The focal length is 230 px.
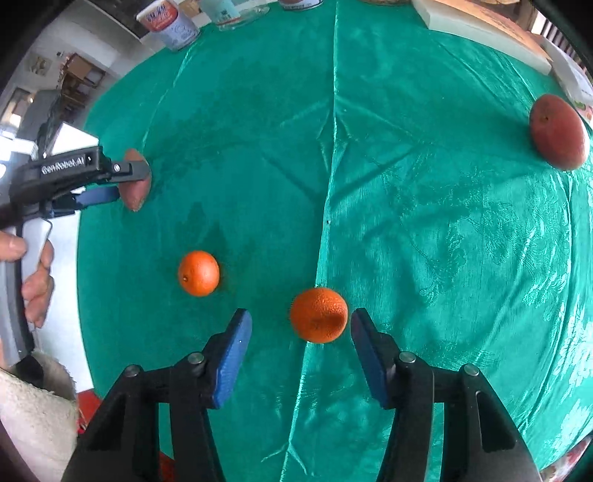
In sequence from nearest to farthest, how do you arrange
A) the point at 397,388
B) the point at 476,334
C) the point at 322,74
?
the point at 397,388, the point at 476,334, the point at 322,74

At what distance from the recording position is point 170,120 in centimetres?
18.5

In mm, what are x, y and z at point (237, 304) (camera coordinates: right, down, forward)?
(-42, 33, 148)

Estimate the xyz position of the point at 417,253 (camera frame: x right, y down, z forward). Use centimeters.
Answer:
(6.9, -0.1, 12.1)

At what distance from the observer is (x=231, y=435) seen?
144mm

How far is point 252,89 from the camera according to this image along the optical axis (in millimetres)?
160

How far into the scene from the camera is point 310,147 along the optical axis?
5.60 inches

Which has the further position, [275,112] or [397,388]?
[275,112]

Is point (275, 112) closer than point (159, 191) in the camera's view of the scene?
Yes

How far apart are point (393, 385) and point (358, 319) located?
0.130 ft

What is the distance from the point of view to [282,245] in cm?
14.3

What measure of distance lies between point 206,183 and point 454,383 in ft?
0.642

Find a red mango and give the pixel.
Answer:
(558, 138)

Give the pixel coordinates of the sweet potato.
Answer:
(138, 185)

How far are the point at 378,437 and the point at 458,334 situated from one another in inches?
3.57

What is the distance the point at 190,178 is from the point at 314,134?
4.20 inches

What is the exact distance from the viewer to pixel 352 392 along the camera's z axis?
0.124 m

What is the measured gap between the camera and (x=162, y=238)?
0.562 feet

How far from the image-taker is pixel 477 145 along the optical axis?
11.1 cm
